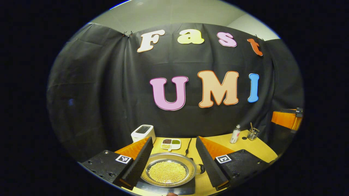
Operator: From the camera, how far is the small bottle at (235,134), in mm? Answer in JSON.
Robot: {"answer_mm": 473}
Operator: The white toaster at (143,132) or the point at (139,107): which one is nearer the camera? Answer in JSON.
Robot: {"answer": "white toaster at (143,132)"}
Operator: Could you tell me how far apart the small bottle at (235,134) and the white toaster at (143,132) really are, in mm? Answer in JSON.
Robot: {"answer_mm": 675}
